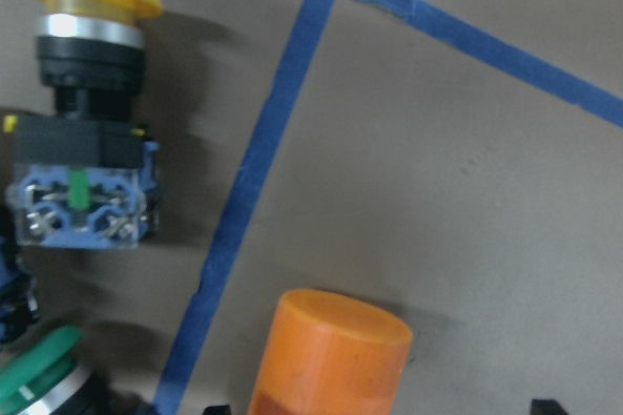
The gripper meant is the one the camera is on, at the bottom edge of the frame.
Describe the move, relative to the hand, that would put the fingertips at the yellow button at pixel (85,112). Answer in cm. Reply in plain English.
Getting the fingertips onto the yellow button at pixel (85,112) requires moving 8.8 centimeters left, 9.6 centimeters up and 0.5 centimeters back.
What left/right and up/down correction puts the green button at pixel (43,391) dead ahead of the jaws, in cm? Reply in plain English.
To line the gripper up with the green button at pixel (43,391), it should move 10.1 centimeters left and 1.3 centimeters up.
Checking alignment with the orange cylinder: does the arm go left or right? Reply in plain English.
To line up with the orange cylinder, the gripper must shift left.
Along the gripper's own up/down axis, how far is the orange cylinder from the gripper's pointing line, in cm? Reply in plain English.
Looking through the wrist camera, the vertical separation between the gripper's forward line and the orange cylinder is 1.3 centimeters up.
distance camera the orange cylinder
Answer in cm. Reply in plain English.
The camera depth at the orange cylinder is 14.7 centimeters.
